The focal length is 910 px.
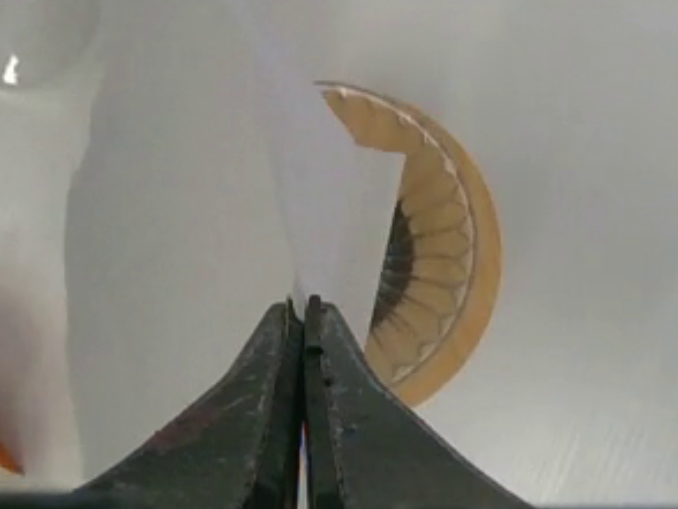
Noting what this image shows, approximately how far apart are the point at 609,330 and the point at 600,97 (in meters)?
0.116

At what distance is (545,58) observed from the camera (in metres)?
0.455

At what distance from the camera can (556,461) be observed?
17.43 inches

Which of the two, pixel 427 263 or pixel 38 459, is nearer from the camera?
pixel 427 263

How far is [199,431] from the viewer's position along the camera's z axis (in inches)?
3.57

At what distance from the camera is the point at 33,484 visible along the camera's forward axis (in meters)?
0.460

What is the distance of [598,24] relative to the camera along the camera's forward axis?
1.492ft

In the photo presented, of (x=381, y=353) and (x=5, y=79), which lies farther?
(x=5, y=79)

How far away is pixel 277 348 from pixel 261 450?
30 millimetres

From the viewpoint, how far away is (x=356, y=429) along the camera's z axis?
9.2 centimetres

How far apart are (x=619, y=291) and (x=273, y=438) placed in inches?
15.09

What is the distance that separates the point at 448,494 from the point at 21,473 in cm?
42.5

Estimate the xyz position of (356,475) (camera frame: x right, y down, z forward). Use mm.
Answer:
(1, 19, 80)

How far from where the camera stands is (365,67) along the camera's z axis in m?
0.462

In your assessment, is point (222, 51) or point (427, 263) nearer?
point (427, 263)

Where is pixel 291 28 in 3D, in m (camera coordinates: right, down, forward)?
(-0.025, -0.118, 0.466)

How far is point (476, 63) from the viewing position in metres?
0.458

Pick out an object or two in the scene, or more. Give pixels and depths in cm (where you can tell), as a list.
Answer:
- filter [310, 166]
- dripper [432, 247]: 31.1 cm
